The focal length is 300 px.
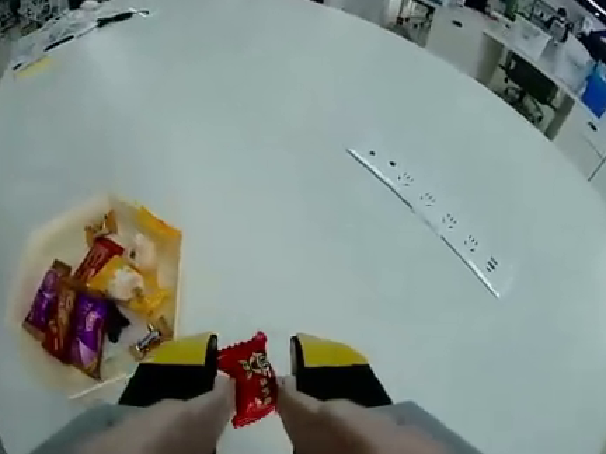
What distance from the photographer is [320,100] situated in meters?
0.479

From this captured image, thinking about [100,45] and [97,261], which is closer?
[97,261]

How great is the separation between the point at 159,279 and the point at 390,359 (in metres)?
0.235

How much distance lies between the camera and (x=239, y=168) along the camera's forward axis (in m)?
0.364

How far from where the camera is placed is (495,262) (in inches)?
13.26

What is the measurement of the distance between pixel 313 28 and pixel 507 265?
0.759 metres

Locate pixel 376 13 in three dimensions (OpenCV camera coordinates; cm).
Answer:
(87.5, -220.5, 246.0)

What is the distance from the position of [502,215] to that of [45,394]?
2.059ft

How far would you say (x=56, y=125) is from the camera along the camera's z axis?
37.4cm

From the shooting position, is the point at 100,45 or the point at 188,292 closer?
the point at 188,292

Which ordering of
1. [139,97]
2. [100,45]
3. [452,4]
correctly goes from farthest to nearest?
[452,4], [100,45], [139,97]

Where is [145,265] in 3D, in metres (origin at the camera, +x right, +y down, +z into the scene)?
(-0.148, 0.039, 0.250)

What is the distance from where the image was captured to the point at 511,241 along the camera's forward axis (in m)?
0.362

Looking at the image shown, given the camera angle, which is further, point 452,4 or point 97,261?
point 452,4

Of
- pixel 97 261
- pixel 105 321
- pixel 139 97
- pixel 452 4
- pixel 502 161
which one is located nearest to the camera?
pixel 105 321

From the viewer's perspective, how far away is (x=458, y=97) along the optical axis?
58.7 cm

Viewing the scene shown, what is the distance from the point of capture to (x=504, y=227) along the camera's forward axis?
0.374m

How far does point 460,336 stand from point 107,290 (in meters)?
0.361

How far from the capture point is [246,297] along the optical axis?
10.80 inches

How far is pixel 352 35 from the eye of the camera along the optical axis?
2.335 feet

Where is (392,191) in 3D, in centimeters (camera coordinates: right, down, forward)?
(11.9, -4.6, 37.9)

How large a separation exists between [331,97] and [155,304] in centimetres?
43.5

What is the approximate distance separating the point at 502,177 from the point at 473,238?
0.189 m
